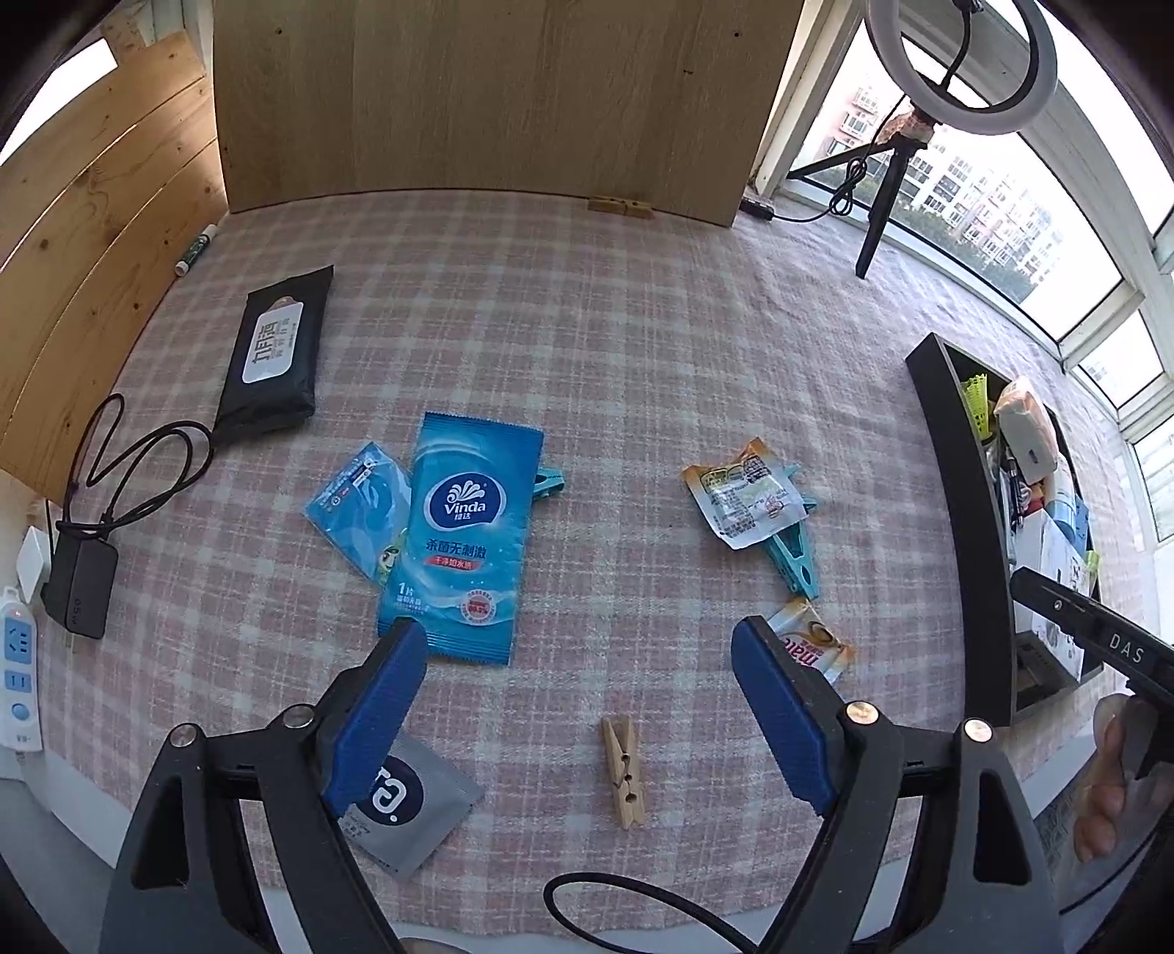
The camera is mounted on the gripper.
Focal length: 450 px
1. When the wrist drifts left in the image from above the wooden clothespin, is it going away from or toward the black wipes pack at column 273, row 357?
Toward
2. Starting from the middle of the photo, should the arm slide left or right to touch the grey sachet at column 400, row 807?
Left
3. Treating the image as a 2D array with row 0 at the bottom, is the teal clip in a higher-numbered row than the grey sachet at column 400, row 807?
Yes
4. Keeping the grey sachet at column 400, row 807 visible while masking the wooden clothespin, from which side of the image should a card slide in: right or left?
Right
5. To swap the places of the smaller blue sachet at column 359, row 507 and the snack wrapper, which way in the image must the smaller blue sachet at column 359, row 507 move, left or right?
Right
6. If the teal clip's image x-coordinate (increasing rightward) were mistakenly reported using the smaller blue sachet at column 359, row 507's, would the value be too small or too large?
Too small
